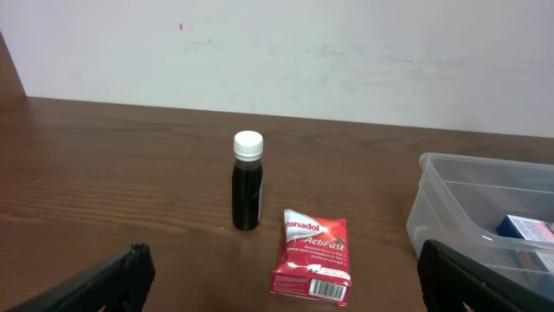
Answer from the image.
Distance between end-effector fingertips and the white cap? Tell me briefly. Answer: The gap is 19.5 cm.
